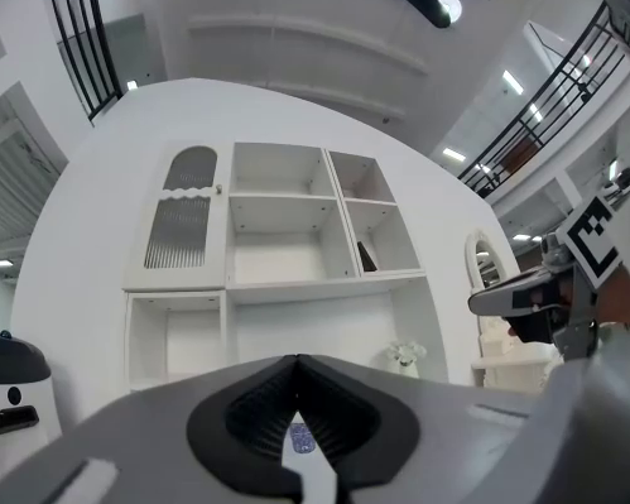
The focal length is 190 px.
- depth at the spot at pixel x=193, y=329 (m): 0.584
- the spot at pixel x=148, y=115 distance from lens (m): 1.049
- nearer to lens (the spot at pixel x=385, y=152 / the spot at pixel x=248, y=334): spot at pixel x=248, y=334
